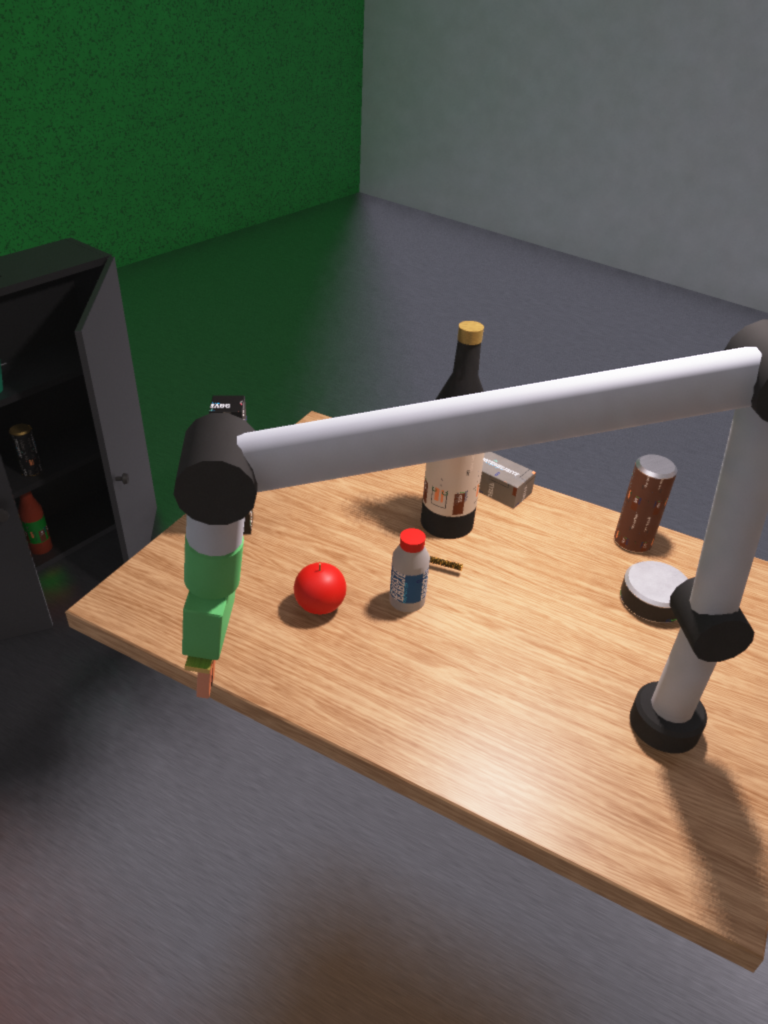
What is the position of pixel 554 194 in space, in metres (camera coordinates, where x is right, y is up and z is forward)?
(0.920, 1.713, 4.231)

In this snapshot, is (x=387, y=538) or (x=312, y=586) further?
(x=387, y=538)

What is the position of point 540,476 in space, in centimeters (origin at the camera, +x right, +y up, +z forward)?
(52.8, 12.0, 264.4)

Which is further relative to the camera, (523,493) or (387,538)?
(523,493)

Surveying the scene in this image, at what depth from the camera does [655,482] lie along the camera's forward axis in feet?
3.31

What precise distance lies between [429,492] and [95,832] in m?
1.07

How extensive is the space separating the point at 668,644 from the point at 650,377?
49.3 centimetres

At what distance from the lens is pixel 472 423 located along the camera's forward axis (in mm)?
556

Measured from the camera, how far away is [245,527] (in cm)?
107.1

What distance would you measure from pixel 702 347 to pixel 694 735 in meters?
3.04

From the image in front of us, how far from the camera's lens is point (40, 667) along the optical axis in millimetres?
1911

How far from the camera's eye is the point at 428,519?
1.09 m

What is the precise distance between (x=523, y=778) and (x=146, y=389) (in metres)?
2.52

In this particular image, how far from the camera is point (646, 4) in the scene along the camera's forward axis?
354.3 cm

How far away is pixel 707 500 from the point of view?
2581mm

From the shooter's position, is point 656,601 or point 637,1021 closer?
point 656,601

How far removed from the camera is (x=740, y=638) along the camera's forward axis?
729 mm
